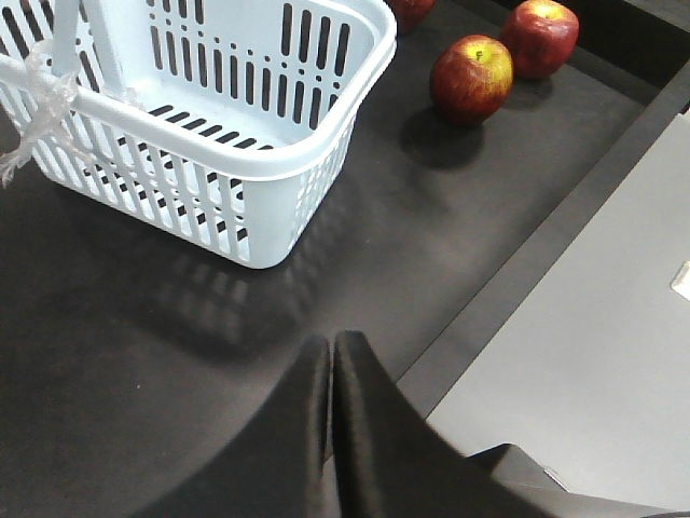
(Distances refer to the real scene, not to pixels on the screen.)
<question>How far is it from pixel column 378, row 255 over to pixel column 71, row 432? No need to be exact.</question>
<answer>~0.25 metres</answer>
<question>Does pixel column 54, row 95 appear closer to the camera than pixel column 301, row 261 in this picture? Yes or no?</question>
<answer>Yes.</answer>
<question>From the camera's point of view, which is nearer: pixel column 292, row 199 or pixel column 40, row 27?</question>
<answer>Pixel column 292, row 199.</answer>
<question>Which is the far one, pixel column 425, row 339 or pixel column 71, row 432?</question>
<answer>Pixel column 425, row 339 is the more distant one.</answer>
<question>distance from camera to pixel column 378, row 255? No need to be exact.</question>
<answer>0.44 metres from the camera.</answer>
